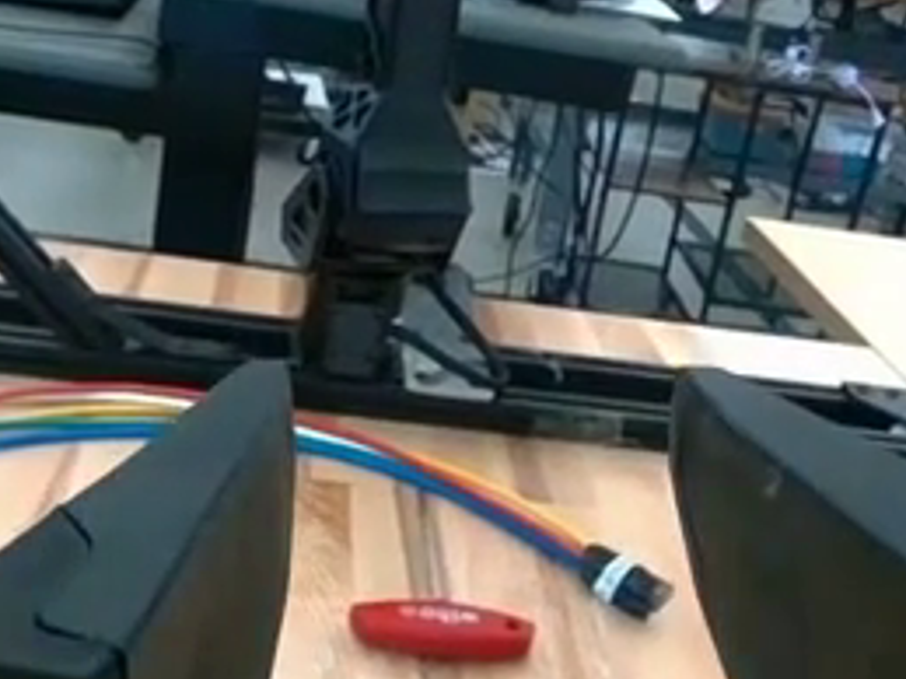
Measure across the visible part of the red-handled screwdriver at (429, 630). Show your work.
Actual span ≈ 7.6 cm
Edges: (351, 630), (533, 630)
Apparent span = 533 - 351 = 182 px
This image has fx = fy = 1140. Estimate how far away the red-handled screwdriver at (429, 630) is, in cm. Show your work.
Distance = focal length · actual span / apparent span = 1140 · 7.6 / 182 = 47.6 cm
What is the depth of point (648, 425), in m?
0.66
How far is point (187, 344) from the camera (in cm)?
63.7
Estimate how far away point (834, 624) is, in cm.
7.5
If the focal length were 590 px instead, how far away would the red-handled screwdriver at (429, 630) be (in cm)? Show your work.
Distance = focal length · actual span / apparent span = 590 · 7.6 / 182 = 24.6 cm
